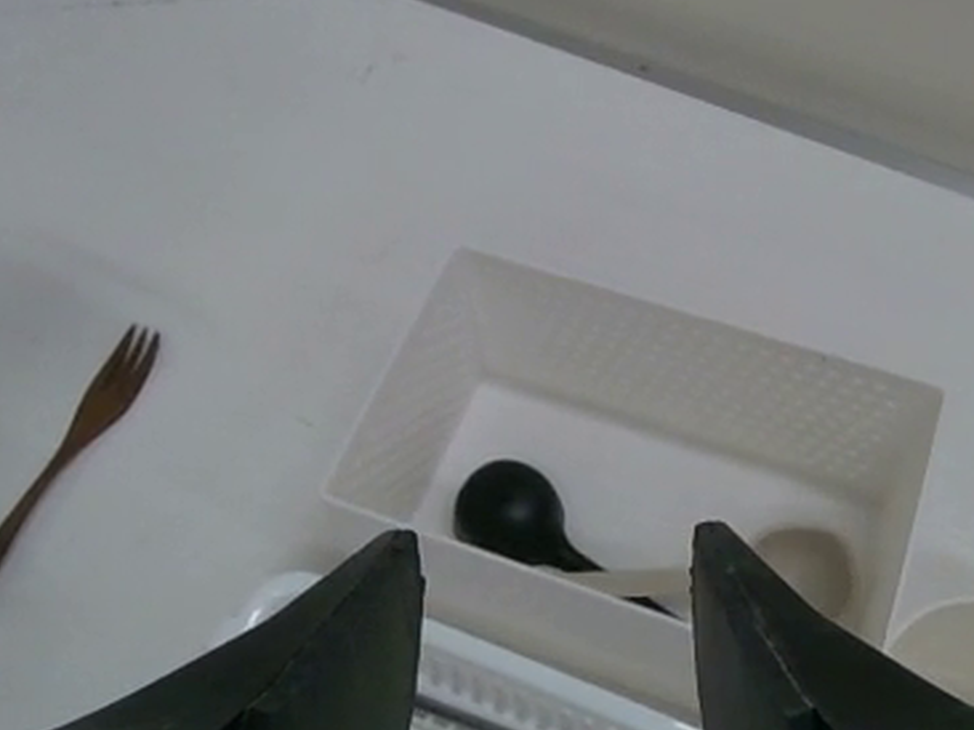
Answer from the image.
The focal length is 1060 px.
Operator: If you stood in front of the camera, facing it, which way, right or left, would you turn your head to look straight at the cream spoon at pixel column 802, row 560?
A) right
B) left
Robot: B
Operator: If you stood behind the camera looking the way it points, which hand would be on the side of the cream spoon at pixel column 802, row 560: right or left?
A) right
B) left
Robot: A
